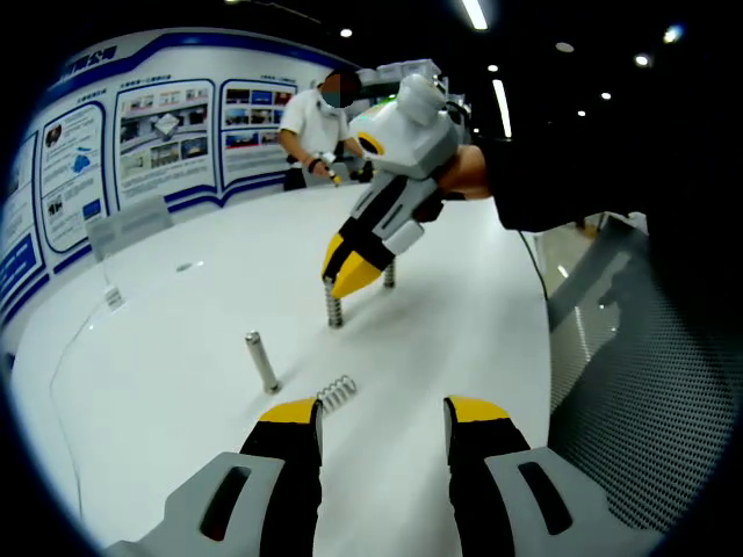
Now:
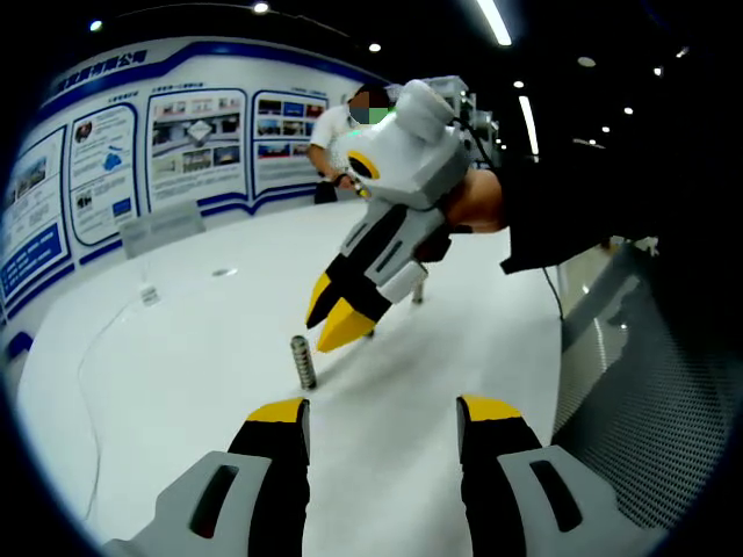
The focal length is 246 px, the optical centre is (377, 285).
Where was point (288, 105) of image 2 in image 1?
[256, 93]
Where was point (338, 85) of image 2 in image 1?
[307, 71]
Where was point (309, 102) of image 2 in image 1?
[278, 89]
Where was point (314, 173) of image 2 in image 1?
[282, 161]
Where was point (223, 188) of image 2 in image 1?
[192, 181]
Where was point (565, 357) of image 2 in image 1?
[553, 338]
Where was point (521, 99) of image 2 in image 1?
[495, 83]
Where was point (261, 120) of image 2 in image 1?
[229, 109]
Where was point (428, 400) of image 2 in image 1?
[412, 394]
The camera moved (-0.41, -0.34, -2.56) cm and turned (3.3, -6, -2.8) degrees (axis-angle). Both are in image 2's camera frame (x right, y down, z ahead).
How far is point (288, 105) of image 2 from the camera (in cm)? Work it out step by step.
Same point in image 1: (256, 93)
Lens distortion: too large to triangulate
Depth: about 190.9 cm
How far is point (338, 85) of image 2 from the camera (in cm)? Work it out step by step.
Same point in image 1: (307, 71)
Lens distortion: too large to triangulate
Depth: about 223.9 cm
